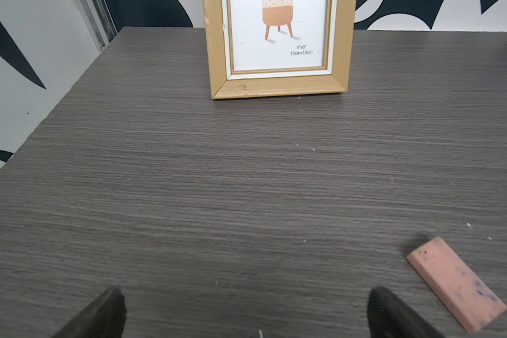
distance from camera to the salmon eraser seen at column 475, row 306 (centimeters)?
Maybe 14.1 cm.

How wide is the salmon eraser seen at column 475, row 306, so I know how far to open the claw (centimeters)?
Around 2.7 cm across.

